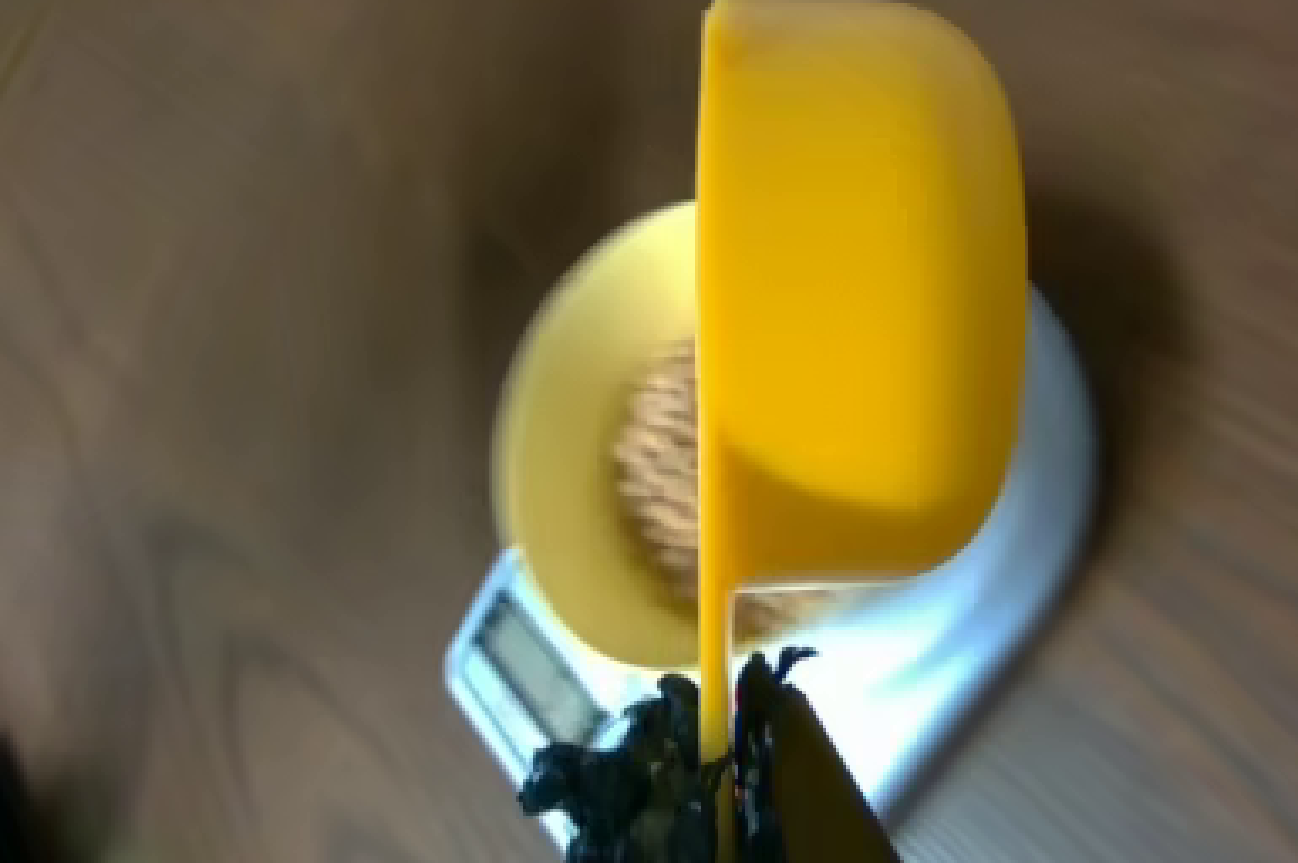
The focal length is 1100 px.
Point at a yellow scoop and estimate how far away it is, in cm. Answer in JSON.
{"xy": [861, 284], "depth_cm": 9.3}
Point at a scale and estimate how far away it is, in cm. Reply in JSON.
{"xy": [915, 648], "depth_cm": 26.8}
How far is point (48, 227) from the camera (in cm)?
71.2
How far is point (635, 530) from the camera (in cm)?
30.8
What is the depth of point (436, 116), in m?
0.497
